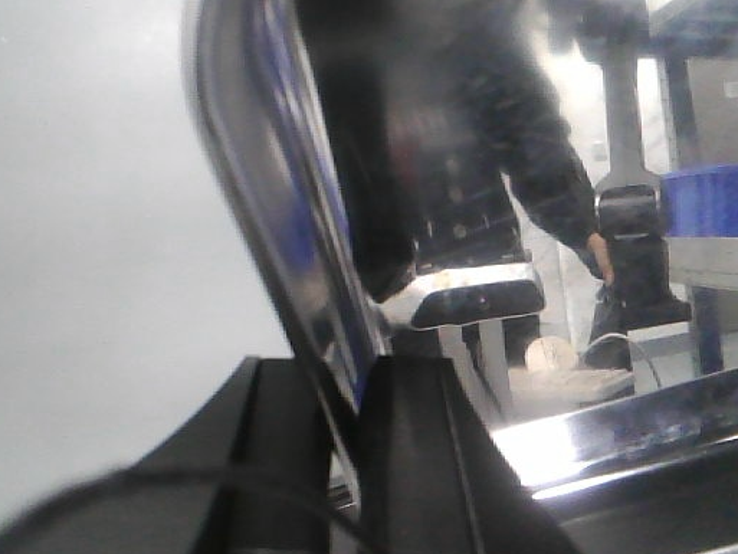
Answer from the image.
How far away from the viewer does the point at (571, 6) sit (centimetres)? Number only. 18.6
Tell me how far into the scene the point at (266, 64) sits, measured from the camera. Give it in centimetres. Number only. 15.9
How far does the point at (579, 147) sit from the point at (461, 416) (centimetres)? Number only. 12.5
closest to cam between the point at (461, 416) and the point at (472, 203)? point at (461, 416)
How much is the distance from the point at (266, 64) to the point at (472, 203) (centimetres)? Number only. 7.0
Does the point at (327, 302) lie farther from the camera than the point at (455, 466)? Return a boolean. True
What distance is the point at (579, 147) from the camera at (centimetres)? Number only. 20.1
